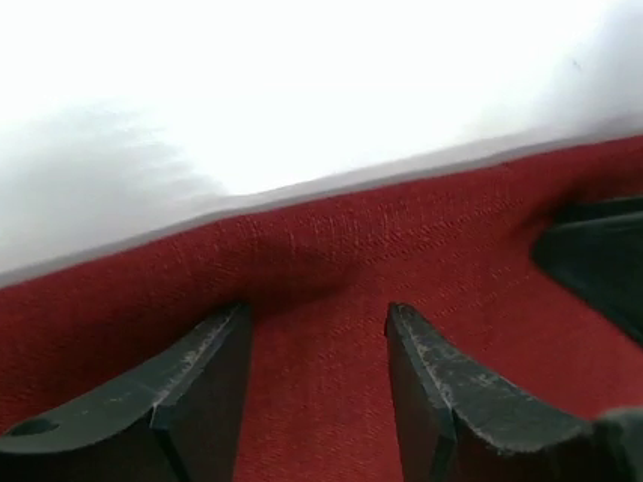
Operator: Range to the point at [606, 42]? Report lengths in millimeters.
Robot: approximately 183 mm
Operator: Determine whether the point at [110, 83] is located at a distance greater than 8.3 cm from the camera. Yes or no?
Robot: yes
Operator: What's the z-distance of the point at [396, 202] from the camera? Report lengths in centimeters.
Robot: approximately 15.2 cm
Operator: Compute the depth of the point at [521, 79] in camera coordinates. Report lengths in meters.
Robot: approximately 0.171 m
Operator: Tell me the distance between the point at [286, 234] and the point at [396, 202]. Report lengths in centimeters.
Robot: approximately 3.2 cm
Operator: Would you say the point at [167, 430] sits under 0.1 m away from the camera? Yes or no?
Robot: yes
